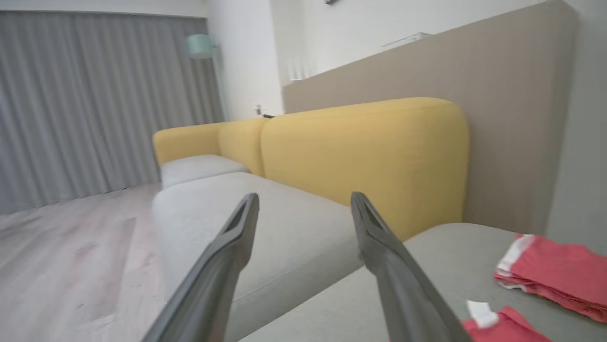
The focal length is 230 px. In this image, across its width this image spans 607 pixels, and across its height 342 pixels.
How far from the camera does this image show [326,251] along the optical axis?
1.867 feet

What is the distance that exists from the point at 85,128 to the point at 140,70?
0.921 m

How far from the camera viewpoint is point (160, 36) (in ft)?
9.121

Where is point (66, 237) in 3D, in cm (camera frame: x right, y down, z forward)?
(-168.5, 39.8, 156.6)

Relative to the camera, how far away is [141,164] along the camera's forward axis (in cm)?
290.8

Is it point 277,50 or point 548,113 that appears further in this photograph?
point 277,50

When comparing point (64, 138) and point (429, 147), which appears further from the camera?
point (64, 138)

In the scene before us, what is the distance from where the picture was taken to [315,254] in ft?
1.826

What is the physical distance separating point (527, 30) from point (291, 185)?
40.83 inches

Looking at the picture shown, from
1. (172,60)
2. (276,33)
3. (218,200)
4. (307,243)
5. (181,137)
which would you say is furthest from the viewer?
(172,60)

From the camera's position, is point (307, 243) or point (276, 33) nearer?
point (307, 243)

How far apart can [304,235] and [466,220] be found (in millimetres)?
620

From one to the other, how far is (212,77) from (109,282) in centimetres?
289.7

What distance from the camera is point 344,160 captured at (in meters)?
0.848

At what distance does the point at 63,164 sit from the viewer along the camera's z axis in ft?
8.178

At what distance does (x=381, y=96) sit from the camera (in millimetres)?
1027

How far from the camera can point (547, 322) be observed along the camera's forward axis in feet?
0.901

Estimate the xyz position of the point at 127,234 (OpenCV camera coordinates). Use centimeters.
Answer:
(-118.6, 35.7, 152.2)

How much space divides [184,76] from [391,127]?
320.0cm

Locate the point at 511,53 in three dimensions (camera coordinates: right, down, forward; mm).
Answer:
(582, -359, 622)

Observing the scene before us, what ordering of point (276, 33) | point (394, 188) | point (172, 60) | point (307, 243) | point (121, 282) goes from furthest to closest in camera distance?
point (172, 60), point (276, 33), point (121, 282), point (394, 188), point (307, 243)

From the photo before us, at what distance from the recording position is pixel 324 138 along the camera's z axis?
0.931 m

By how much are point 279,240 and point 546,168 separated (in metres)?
0.790
